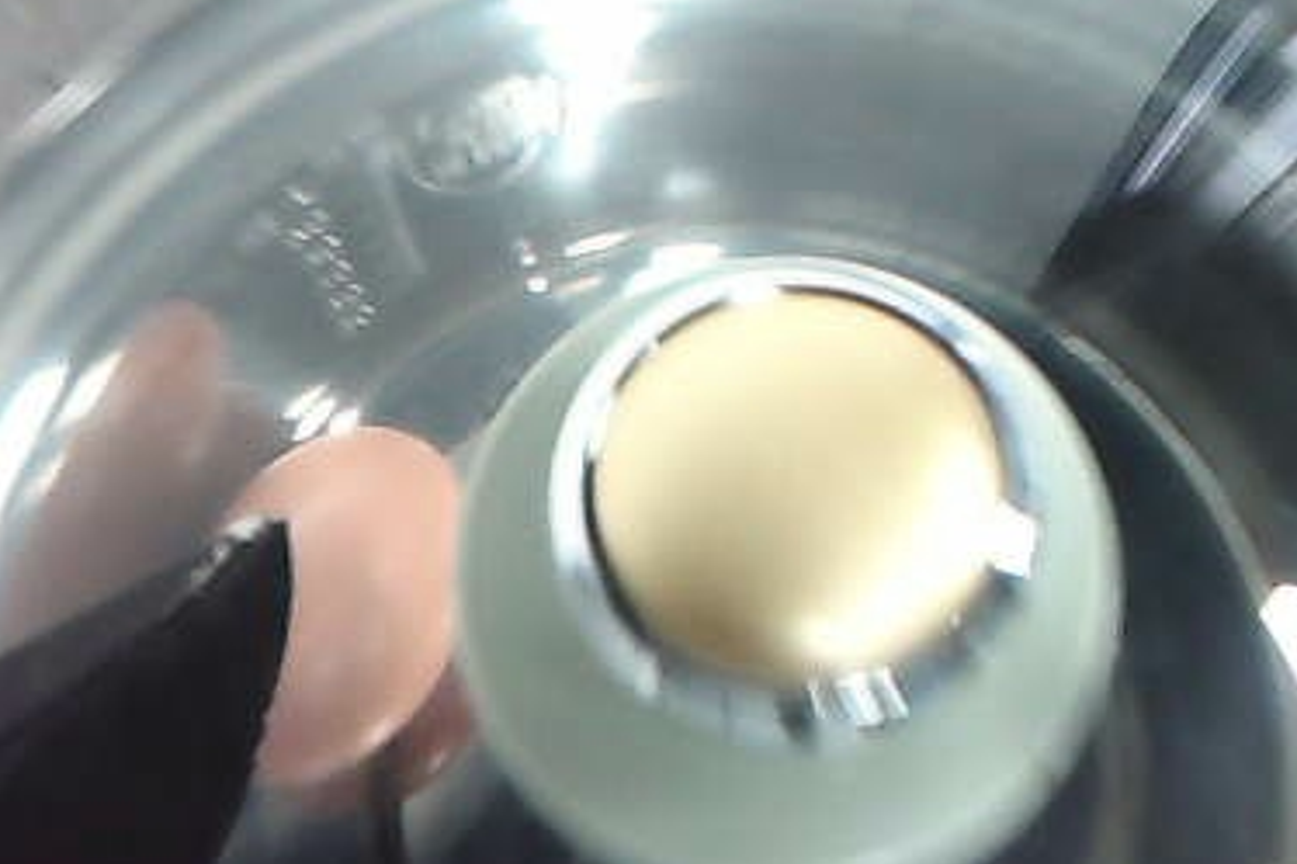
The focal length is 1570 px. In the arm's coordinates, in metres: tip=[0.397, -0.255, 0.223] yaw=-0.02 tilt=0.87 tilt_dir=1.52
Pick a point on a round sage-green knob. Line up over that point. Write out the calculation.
Round sage-green knob: pixel (788, 591)
Where the gripper would land: (818, 636)
Error right in the picture ~ -0.003 m
Error up in the picture ~ 0.004 m
Picture right, in the arm's axes = (cos(yaw), sin(yaw)) = (cos(-0.02), sin(-0.02)) = (1.000, -0.020)
Picture up, in the arm's axes = (-sin(yaw), cos(yaw)) = (0.020, 1.000)
Move = error right * picture right + error up * picture up = -0.003 * (1.000, -0.020) + 0.004 * (0.020, 1.000) = (-0.003, 0.004) m
Goal = tip + move = (0.397, -0.255) + (-0.003, 0.004) = (0.394, -0.251) m
Length of the move = sqrt((-0.003)**2 + 0.004**2) = 0.005 m
Lined up before the move (within 0.02 m)? 0.005 < 0.02, so yes
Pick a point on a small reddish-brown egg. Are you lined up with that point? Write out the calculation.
Small reddish-brown egg: pixel (369, 598)
Where the gripper would land: (818, 636)
Error right in the picture ~ -0.072 m
Error up in the picture ~ 0.036 m
Picture right, in the arm's axes = (cos(yaw), sin(yaw)) = (cos(-0.02), sin(-0.02)) = (1.000, -0.020)
Picture up, in the arm's axes = (-sin(yaw), cos(yaw)) = (0.020, 1.000)
Move = error right * picture right + error up * picture up = -0.072 * (1.000, -0.020) + 0.036 * (0.020, 1.000) = (-0.071, 0.037) m
Goal = tip + move = (0.397, -0.255) + (-0.071, 0.037) = (0.326, -0.218) m
Length of the move = sqrt((-0.071)**2 + 0.037**2) = 0.080 m
Lined up (within 0.02 m)? 0.080 >= 0.02, so no
